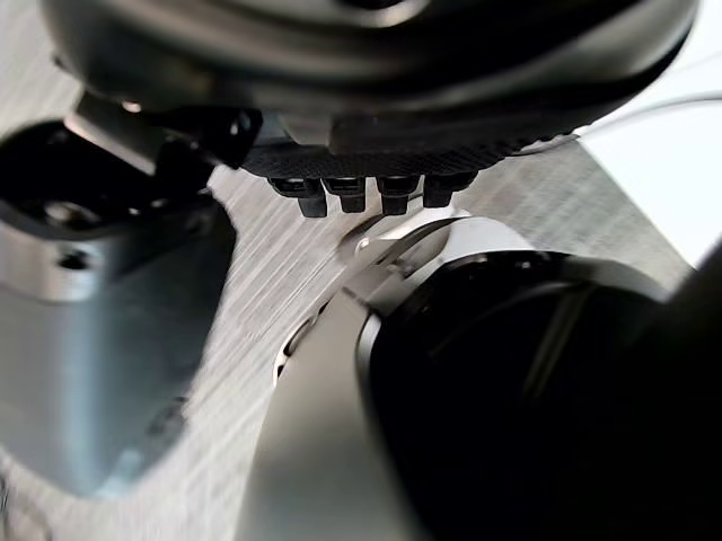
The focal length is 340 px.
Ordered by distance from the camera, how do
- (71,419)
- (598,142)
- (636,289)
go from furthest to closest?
(598,142) → (636,289) → (71,419)

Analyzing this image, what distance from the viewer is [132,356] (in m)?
0.066

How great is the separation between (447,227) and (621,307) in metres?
0.086

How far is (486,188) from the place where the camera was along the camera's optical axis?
0.579m

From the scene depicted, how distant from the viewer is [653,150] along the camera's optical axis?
0.523 metres

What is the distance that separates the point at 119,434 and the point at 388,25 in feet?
0.297

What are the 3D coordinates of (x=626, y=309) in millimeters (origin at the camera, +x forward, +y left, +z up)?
(81, -62, -8)

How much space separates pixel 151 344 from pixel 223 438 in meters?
0.816

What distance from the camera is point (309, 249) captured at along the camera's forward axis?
0.619 m

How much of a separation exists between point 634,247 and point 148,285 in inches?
29.46

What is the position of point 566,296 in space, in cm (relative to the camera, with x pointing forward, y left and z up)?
(10.6, -6.2, -0.7)

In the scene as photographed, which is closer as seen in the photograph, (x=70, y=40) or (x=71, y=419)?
(x=70, y=40)

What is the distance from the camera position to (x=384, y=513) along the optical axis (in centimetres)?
6.4

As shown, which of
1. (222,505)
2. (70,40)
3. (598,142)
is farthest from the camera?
(222,505)

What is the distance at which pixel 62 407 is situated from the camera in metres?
0.063

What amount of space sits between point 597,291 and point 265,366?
67.7cm

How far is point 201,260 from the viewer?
0.242 ft

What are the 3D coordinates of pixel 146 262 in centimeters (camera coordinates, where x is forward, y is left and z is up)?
(6.1, 4.0, 0.2)

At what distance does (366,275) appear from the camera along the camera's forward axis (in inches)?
6.77

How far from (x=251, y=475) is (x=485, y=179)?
59.1 centimetres

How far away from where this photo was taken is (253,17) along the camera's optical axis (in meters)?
0.038

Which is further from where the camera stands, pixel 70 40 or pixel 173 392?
pixel 173 392
